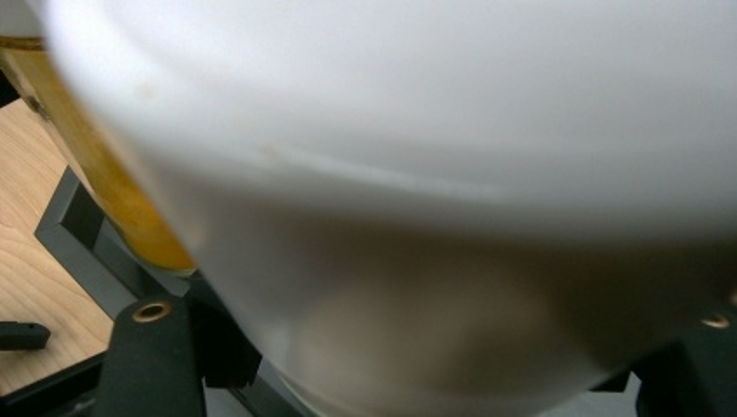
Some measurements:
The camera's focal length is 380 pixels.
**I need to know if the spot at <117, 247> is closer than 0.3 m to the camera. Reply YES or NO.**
YES

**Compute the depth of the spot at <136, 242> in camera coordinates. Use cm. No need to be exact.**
I'd estimate 15 cm.

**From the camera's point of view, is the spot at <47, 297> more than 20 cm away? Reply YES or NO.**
YES

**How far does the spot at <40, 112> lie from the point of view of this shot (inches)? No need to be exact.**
4 in.

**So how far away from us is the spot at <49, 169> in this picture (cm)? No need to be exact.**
I'd say 40 cm.

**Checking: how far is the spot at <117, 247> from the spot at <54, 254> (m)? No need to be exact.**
Somewhere around 0.02 m.

